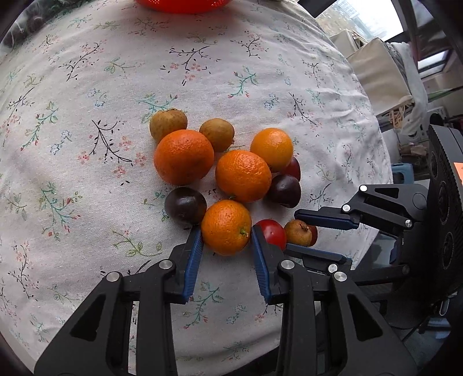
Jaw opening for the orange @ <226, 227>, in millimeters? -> approx. 33mm
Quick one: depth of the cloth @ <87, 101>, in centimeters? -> approx. 10.5cm
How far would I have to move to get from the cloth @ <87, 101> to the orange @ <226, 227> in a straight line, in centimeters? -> approx. 15.3cm
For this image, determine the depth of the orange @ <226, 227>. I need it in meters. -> approx. 0.107m
